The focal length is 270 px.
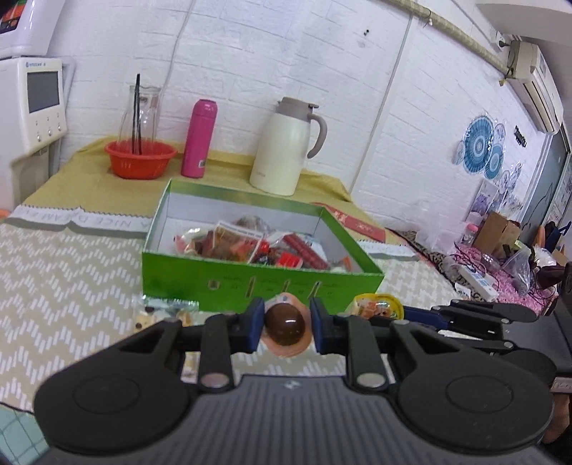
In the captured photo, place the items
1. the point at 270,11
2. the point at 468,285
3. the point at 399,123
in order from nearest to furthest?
the point at 270,11 → the point at 468,285 → the point at 399,123

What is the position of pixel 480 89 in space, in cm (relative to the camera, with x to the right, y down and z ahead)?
(87.8, -70.1, 88.3)

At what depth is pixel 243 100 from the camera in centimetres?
65.1

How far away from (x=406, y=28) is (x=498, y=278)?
44.17 inches

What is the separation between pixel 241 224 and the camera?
390 millimetres

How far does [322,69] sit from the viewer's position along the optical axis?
67.3 centimetres

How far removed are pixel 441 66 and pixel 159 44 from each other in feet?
3.235

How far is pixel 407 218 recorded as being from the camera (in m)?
1.103

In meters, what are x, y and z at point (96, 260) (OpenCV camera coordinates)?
(-0.245, 0.028, 0.261)

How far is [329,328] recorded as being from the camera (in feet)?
0.328

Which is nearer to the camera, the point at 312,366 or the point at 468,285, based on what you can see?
the point at 312,366

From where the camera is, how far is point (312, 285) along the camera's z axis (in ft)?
0.936

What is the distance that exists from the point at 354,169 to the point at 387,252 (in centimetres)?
41.4

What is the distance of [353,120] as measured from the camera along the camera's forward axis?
793 mm

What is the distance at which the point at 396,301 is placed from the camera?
0.197m

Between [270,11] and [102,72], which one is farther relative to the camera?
[270,11]

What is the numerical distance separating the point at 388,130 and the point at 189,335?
0.943 m

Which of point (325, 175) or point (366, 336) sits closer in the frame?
point (366, 336)

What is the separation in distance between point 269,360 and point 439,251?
3.097 feet

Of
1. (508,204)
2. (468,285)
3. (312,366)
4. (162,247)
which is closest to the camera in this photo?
(312,366)

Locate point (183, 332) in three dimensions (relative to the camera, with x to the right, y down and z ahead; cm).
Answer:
(-4.2, 3.6, 8.9)

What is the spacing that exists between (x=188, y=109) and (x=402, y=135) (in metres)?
0.733

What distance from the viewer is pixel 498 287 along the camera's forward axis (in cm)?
85.3
